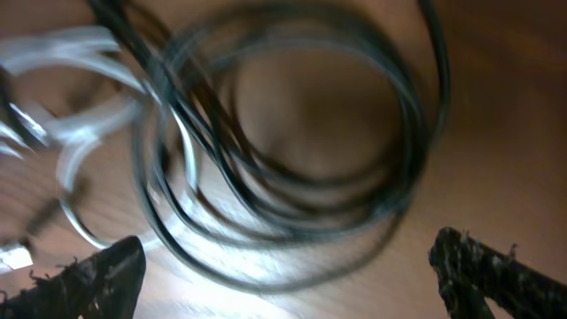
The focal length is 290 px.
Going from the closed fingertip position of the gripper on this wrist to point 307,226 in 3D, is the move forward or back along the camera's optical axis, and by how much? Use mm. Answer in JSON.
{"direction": "forward", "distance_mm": 76}

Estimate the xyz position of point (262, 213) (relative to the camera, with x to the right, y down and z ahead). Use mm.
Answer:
(-11, 33, 174)

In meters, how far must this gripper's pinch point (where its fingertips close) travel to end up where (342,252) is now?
0.085

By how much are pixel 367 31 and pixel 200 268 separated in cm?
17.3

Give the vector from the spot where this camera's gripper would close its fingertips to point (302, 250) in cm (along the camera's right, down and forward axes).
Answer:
(1.3, 2.0, 7.7)

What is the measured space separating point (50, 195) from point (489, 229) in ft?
0.898

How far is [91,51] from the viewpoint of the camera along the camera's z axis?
0.599ft

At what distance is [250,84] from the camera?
0.562 feet

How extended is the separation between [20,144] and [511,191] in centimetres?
30.6

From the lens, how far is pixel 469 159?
159mm

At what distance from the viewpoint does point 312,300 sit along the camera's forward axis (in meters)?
0.172

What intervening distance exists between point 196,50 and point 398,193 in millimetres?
147

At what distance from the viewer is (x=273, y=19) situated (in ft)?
0.551

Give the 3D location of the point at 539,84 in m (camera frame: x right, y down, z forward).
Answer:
(0.139, -0.039, 0.152)

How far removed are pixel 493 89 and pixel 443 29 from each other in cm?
4.3

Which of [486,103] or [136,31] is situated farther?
[136,31]

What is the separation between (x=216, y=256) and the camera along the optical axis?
0.179 m

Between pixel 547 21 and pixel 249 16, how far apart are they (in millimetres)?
161

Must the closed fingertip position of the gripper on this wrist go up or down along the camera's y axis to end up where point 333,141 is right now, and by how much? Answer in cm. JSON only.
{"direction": "up", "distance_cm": 4.5}

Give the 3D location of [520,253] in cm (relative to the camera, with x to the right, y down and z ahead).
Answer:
(13.2, 5.3, 15.7)

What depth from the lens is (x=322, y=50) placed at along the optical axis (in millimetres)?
165

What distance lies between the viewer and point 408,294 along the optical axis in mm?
165

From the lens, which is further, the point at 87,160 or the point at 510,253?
the point at 87,160

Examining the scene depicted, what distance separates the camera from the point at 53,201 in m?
0.191
